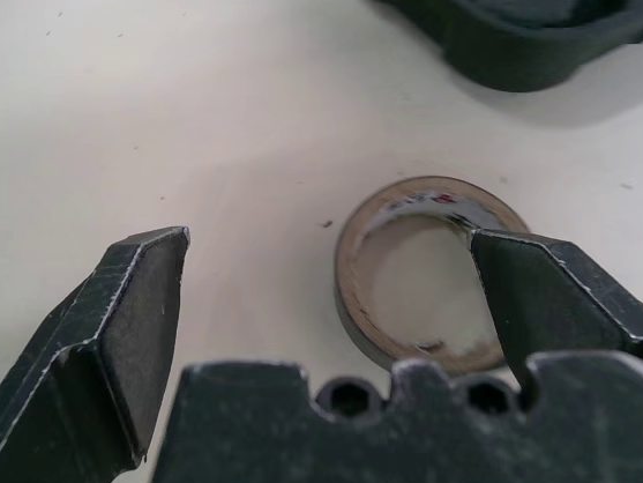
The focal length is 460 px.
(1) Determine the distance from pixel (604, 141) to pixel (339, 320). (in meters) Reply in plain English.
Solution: Best guess: 0.094 m.
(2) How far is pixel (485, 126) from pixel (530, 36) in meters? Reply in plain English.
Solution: Looks like 0.029 m.
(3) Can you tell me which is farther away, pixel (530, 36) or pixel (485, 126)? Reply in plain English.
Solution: pixel (485, 126)
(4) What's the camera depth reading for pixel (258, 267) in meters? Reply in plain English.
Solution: Looks like 0.122 m.
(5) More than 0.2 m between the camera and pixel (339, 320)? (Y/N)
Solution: N.
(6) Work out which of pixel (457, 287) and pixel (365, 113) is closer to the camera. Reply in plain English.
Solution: Pixel (457, 287) is the nearer one.
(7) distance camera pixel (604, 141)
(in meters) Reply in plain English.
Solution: Depth: 0.135 m.
